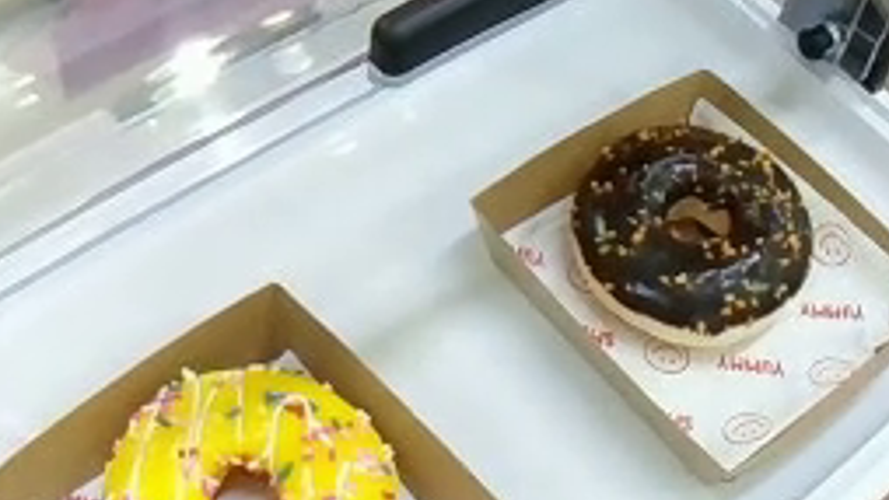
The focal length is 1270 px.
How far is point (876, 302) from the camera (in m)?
0.49
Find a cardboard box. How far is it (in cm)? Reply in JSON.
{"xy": [551, 173], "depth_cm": 48.7}
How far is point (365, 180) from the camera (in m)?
0.50
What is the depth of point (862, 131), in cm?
53.3
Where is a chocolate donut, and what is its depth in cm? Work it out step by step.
Location: (691, 232)
Opposite edges: (586, 180), (799, 287)
Span in the image = sqrt((799 - 586)^2 + (287 - 180)^2) = 238 px
Actual span ≈ 9.1 cm
Distance from the camera = focal length * actual span / span in the image = 1270 * 9.1 / 238 = 48.6 cm
